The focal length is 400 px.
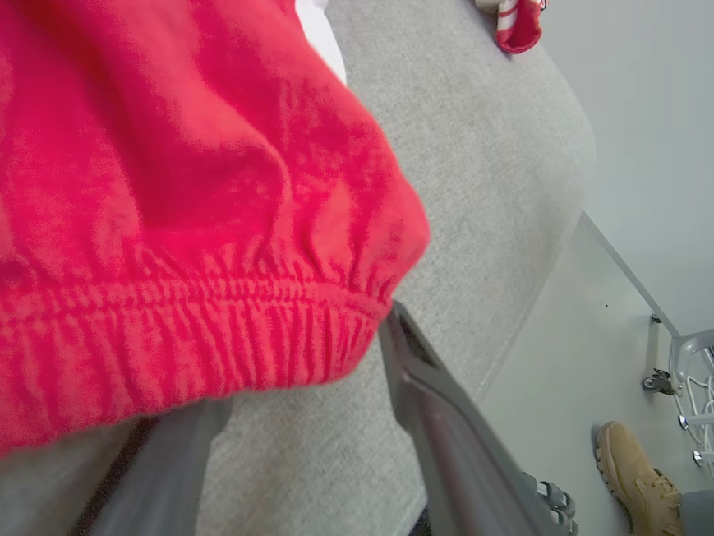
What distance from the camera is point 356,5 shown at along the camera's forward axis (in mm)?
191

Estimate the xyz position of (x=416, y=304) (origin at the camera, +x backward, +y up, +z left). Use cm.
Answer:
(-14.6, -1.3, -2.1)

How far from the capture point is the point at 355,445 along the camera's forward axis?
11.7 centimetres

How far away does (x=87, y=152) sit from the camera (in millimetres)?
81

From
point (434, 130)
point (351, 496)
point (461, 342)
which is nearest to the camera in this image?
point (351, 496)

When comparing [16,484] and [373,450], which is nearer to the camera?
[16,484]

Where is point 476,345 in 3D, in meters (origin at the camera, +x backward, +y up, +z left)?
(-0.161, -0.031, -0.046)

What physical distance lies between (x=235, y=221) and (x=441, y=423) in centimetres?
5.9

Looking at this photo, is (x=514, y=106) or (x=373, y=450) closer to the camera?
(x=373, y=450)

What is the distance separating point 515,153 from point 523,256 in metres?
0.075

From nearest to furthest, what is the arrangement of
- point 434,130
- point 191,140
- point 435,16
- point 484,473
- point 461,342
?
1. point 484,473
2. point 191,140
3. point 461,342
4. point 434,130
5. point 435,16

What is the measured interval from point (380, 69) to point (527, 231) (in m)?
0.114

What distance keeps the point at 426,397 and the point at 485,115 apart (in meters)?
0.210

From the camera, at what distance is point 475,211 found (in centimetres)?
19.6

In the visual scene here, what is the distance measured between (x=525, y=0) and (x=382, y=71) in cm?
17.2

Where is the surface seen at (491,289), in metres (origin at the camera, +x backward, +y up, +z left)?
(-0.182, -0.010, -0.058)

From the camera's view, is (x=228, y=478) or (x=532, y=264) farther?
(x=532, y=264)

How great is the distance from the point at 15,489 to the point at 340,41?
0.594ft

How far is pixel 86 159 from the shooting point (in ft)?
0.263

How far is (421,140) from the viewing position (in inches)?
7.32

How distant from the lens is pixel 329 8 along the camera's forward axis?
174mm

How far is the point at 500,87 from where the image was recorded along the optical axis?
0.904 ft

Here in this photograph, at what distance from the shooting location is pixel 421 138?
18.7 cm
